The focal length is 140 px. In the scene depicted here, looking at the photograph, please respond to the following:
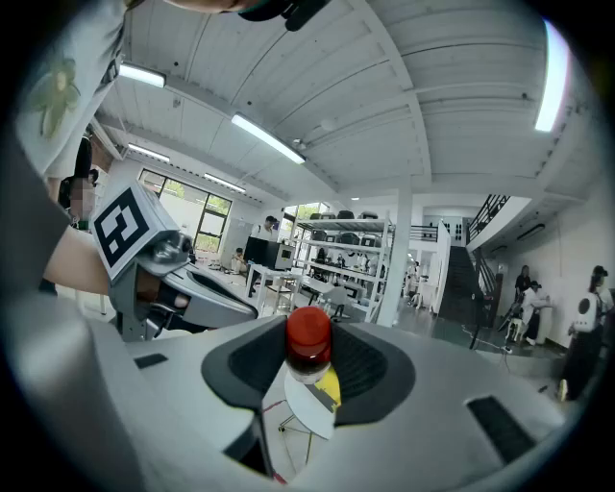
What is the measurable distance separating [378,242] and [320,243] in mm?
1018

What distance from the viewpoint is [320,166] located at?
2741mm

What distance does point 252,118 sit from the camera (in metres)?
1.70

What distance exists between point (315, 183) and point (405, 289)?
5.75 meters

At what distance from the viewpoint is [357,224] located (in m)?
2.39

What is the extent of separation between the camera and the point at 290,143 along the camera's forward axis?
2.15m

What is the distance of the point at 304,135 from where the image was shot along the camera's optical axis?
1.94 meters

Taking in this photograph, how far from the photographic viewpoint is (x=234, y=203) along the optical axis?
5317 mm

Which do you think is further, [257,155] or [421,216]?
[421,216]

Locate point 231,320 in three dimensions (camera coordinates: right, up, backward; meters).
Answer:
(-0.080, -0.081, -0.131)

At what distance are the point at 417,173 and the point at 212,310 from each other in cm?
307.5

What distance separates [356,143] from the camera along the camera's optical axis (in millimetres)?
1882

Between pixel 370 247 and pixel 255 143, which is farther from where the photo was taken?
pixel 255 143

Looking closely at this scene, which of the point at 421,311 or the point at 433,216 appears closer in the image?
the point at 421,311

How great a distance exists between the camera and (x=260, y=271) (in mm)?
2323

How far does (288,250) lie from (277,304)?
111.1 centimetres

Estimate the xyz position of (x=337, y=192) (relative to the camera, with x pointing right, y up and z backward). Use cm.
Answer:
(72.7, 119.7, -330.9)
